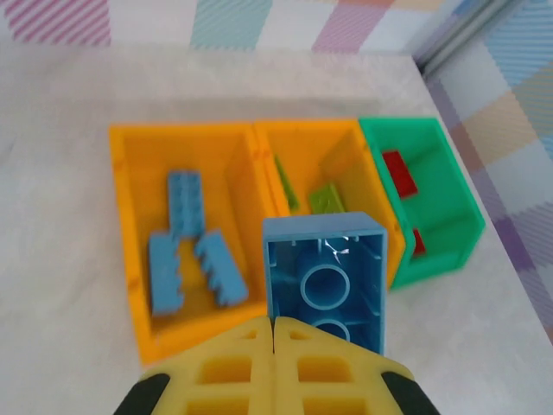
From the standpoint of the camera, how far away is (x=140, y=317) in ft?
0.75

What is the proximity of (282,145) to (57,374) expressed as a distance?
27.3 centimetres

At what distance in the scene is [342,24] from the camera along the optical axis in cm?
45.9

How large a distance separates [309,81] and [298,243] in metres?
0.41

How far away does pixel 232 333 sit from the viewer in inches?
3.13

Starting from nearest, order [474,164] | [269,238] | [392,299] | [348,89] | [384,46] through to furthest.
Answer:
1. [269,238]
2. [392,299]
3. [348,89]
4. [384,46]
5. [474,164]

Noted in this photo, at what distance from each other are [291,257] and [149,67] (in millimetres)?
357

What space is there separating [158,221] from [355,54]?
0.40 metres

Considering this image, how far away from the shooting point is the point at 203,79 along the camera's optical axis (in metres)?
0.40

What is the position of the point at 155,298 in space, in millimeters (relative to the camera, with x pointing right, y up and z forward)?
(-92, -71, 266)

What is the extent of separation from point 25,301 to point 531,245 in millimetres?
650

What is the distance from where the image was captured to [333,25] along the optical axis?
45.5cm

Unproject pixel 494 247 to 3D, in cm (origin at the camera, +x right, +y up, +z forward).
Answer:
(31.9, -5.6, 48.1)

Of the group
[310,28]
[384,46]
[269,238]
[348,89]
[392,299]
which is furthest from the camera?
[384,46]

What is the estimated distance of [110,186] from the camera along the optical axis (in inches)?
12.53

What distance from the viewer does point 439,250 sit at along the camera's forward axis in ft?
1.36

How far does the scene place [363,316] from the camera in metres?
0.10

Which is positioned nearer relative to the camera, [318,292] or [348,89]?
[318,292]

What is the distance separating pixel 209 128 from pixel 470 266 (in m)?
0.39

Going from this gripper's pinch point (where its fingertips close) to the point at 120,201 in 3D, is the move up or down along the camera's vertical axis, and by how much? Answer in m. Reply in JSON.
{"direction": "up", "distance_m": 0.041}

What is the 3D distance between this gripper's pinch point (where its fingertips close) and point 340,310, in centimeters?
2.3

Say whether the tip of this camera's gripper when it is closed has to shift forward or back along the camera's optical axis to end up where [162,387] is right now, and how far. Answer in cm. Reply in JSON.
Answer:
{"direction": "back", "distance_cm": 3.4}

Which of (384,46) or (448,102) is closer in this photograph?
(384,46)

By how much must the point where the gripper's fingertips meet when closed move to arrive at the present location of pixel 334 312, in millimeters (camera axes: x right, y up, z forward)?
(18, 4, 8)

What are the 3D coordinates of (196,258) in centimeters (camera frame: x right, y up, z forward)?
(-7.1, -4.7, 31.9)

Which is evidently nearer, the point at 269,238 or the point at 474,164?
the point at 269,238

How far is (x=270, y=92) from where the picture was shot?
431 millimetres
